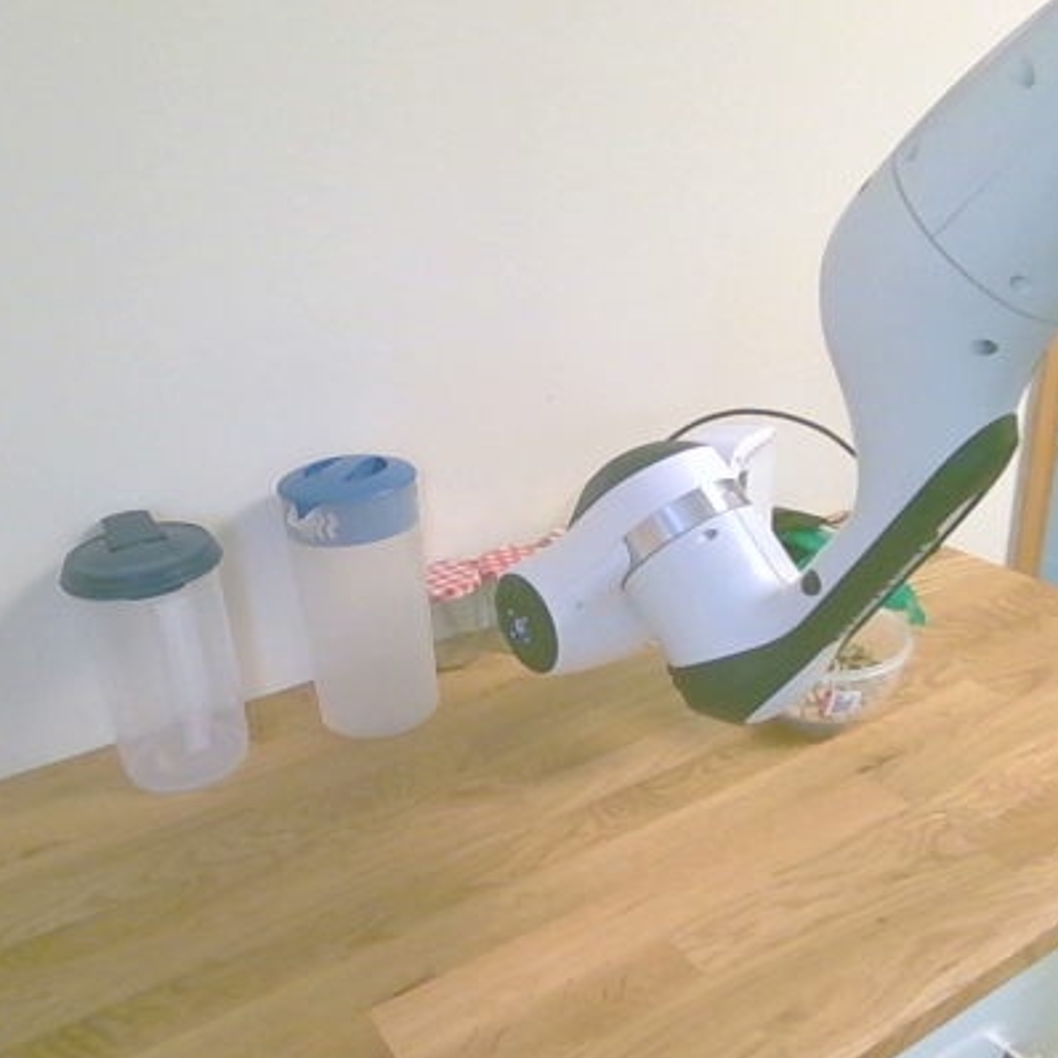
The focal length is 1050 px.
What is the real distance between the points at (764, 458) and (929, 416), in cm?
31.3
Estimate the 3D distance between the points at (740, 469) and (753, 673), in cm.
22.2
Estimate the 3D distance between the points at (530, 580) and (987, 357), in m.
0.298
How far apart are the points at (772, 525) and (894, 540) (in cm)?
32.1
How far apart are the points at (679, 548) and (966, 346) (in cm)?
20.7
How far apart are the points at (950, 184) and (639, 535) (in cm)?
26.3
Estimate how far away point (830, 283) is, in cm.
48.3
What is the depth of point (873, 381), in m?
0.480
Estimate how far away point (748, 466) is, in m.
0.774
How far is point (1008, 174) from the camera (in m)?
0.404
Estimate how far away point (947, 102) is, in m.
0.433
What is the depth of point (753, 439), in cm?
76.4
